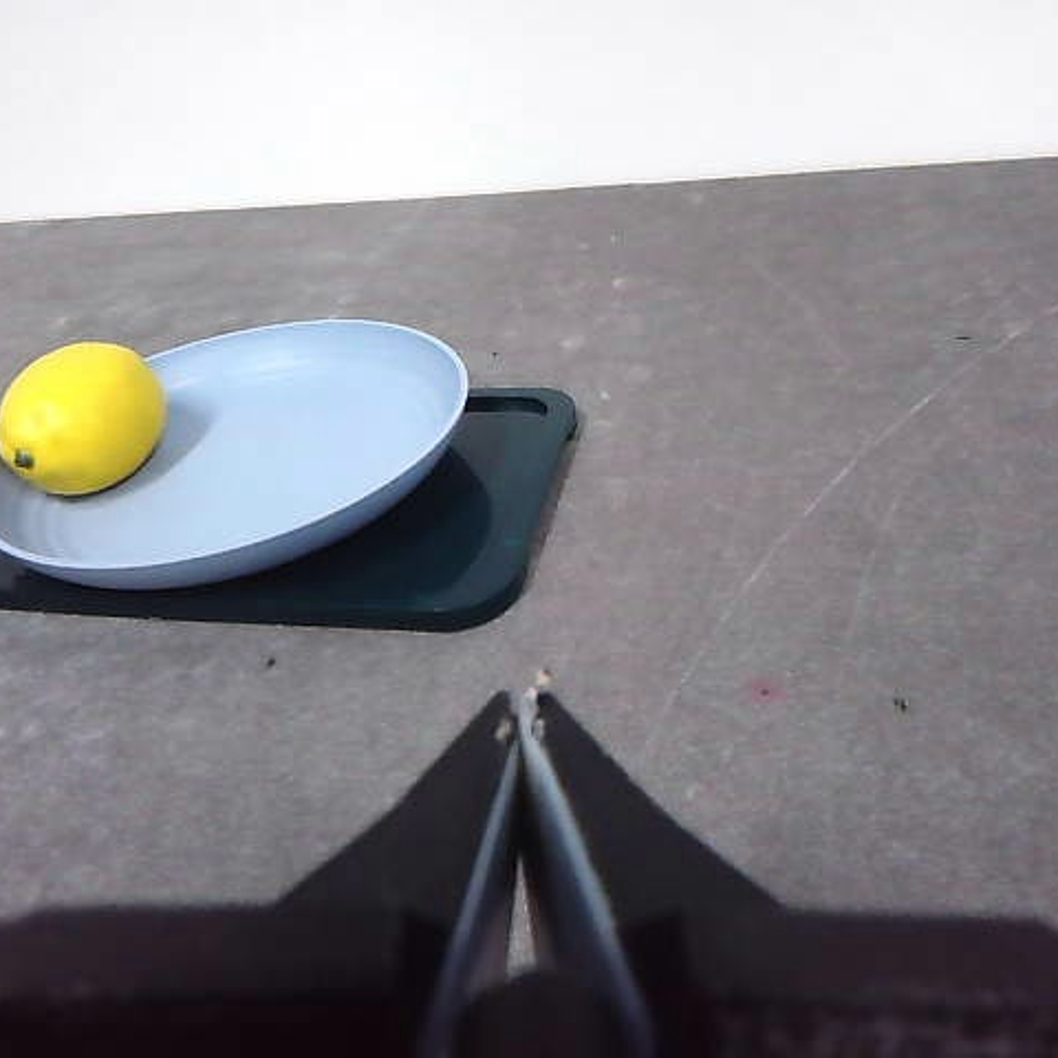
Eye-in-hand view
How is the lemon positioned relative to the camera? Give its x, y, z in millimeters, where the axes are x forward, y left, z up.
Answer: (391, 173, 42)
